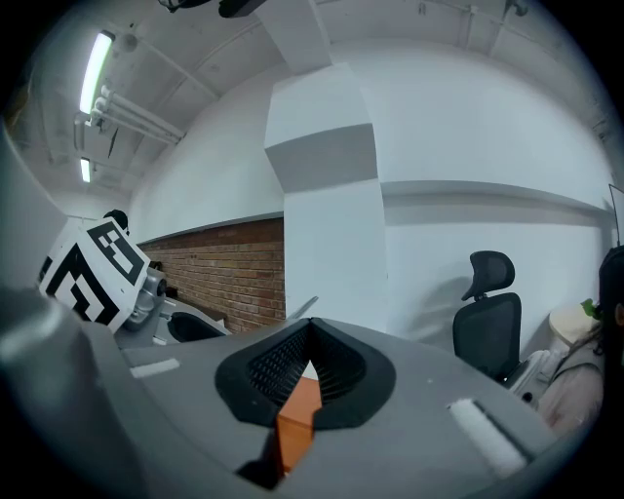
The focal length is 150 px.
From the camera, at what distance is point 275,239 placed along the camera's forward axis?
34.77 inches

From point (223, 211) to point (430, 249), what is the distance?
3.897 feet

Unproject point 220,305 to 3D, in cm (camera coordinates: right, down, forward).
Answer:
(-73.0, 46.7, 104.3)

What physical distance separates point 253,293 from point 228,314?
0.340 meters

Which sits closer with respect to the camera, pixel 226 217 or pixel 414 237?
pixel 414 237

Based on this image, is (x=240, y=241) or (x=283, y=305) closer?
(x=283, y=305)

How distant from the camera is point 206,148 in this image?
1.033 m

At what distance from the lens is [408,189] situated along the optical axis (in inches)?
22.21

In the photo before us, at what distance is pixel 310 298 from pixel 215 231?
0.982 metres

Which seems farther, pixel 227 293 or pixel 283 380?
pixel 227 293

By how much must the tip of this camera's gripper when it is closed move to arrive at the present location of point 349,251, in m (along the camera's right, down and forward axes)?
(0.152, -0.039, 0.433)

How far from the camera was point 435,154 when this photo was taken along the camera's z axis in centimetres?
45.0

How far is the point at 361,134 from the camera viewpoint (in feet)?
1.337

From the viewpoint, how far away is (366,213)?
52.4cm

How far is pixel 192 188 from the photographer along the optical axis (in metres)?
1.043

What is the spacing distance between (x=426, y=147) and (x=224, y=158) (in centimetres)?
124.8

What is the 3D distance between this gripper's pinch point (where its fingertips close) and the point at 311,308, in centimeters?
51.6

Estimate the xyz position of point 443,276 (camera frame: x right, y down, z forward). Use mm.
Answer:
(627, 133, 552)

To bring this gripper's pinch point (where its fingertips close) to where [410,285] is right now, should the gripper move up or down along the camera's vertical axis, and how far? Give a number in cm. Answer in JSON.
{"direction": "down", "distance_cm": 12.2}

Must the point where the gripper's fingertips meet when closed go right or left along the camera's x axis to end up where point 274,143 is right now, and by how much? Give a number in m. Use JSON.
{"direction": "left", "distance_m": 0.133}

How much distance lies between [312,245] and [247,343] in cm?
53.7

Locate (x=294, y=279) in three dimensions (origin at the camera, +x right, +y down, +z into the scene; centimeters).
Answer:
(-6.8, 13.2, 61.5)

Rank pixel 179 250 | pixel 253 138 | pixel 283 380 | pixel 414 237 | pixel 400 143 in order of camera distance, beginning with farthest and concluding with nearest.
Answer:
pixel 179 250 → pixel 253 138 → pixel 414 237 → pixel 400 143 → pixel 283 380

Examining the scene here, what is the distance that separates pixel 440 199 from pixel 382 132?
424 millimetres

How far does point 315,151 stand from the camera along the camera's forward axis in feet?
1.593

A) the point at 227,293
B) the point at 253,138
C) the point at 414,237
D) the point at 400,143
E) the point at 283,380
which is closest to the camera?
the point at 283,380

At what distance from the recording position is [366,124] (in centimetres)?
38.1
